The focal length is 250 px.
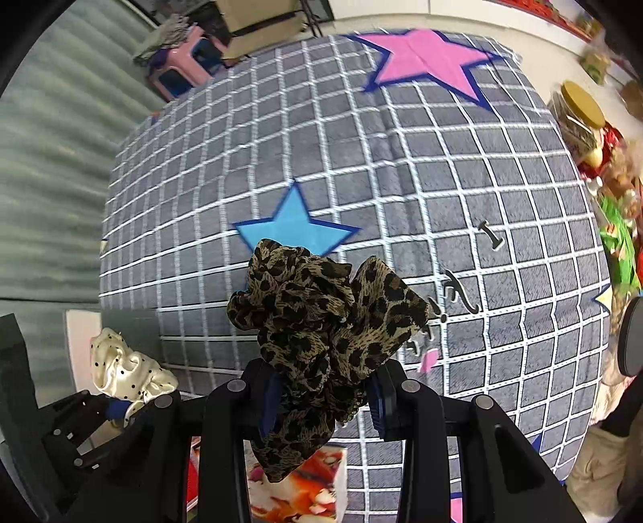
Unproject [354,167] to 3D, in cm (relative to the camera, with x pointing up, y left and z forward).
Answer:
(10.9, -3.1, 23.6)

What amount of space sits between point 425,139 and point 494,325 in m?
0.202

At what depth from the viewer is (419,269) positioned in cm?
21.5

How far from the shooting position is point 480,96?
0.206 metres

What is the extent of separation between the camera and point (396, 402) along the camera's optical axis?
72 millimetres

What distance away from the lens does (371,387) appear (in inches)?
3.29

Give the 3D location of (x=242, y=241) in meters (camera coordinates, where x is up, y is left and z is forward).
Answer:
(0.036, 0.089, 0.258)

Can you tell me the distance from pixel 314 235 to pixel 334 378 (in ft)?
0.553

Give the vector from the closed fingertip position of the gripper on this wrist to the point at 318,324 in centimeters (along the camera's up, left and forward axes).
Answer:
(1.8, 0.3, -3.7)

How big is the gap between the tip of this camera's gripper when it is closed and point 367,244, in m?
0.124

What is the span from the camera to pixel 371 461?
0.207 m

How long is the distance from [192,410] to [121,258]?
396 mm

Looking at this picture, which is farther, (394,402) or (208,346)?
(208,346)

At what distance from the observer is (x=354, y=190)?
0.235m

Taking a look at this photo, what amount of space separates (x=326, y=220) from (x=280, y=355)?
0.172 meters

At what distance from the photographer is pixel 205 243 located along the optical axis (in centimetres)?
27.0

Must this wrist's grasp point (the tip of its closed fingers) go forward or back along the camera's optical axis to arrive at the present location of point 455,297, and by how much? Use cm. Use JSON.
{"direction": "forward", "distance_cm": 7.5}

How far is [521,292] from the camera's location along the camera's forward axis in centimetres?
18.6

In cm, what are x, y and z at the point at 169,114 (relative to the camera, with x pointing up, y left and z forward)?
(28.7, 27.6, 30.9)

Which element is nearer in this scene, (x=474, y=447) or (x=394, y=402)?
(x=474, y=447)

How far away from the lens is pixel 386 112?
23.2 centimetres

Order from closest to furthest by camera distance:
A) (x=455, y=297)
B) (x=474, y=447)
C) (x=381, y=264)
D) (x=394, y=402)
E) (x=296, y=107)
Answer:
(x=474, y=447)
(x=394, y=402)
(x=381, y=264)
(x=455, y=297)
(x=296, y=107)

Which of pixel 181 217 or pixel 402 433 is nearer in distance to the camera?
pixel 402 433

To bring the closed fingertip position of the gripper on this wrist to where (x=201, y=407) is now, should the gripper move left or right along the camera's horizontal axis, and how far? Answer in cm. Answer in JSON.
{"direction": "left", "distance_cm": 4.3}

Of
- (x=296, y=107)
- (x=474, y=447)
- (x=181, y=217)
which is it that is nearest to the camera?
(x=474, y=447)

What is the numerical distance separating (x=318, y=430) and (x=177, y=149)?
0.406 metres

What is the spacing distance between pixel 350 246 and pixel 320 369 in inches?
6.20
